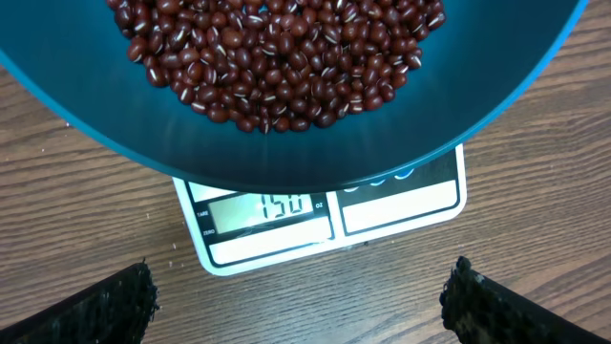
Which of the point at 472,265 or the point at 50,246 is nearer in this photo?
the point at 50,246

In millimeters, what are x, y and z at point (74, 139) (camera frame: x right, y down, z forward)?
(-127, -19, 168)

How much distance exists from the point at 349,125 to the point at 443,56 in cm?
4.5

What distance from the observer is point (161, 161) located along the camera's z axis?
0.252 ft

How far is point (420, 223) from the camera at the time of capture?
0.175 m

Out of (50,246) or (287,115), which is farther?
(50,246)

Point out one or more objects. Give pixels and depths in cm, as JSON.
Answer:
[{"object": "bowl", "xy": [285, 152], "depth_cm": 11.2}, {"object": "scale", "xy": [383, 215], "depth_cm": 17.2}, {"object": "beans", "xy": [277, 57], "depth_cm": 12.4}]

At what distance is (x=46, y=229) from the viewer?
0.563ft

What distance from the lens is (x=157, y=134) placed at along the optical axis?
9.2 cm

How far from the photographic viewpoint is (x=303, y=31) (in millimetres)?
121

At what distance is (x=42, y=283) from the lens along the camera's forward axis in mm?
174

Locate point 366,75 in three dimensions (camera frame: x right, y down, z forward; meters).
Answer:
(0.025, -0.041, 0.129)

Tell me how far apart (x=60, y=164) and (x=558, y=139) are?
0.968ft

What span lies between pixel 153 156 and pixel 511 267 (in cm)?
21.9

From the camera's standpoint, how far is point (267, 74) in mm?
124

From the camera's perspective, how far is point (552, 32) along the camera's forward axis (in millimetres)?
80

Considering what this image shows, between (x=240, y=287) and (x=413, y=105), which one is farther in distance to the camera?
(x=240, y=287)

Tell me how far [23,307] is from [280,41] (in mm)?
204
